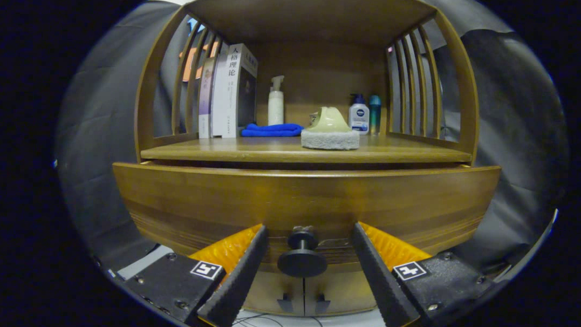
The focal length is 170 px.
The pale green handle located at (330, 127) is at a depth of 19 cm.
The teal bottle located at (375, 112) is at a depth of 46 cm.
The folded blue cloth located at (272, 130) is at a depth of 39 cm.
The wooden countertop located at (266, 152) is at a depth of 19 cm.
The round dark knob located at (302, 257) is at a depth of 11 cm.
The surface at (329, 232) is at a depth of 15 cm.
